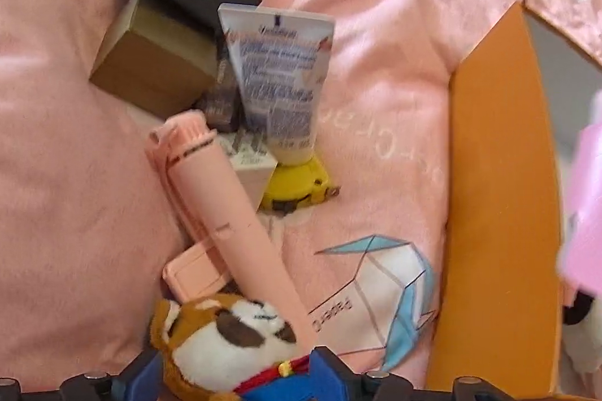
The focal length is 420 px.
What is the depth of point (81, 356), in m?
0.168
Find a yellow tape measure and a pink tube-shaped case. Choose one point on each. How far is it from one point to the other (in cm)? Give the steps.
Yellow tape measure: pixel (293, 185), depth ~ 26.8 cm
Pink tube-shaped case: pixel (222, 213), depth ~ 21.6 cm
Difference in the image plane ~ 4.9 cm
Depth difference = 26.8 - 21.6 = 5.2 cm
Distance = sqrt(difference in the image plane**2 + depth difference**2) = sqrt(4.9**2 + 5.2**2) = 7.1 cm
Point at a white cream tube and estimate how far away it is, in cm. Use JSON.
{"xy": [279, 72], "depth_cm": 20.7}
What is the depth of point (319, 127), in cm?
29.0
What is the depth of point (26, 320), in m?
0.141
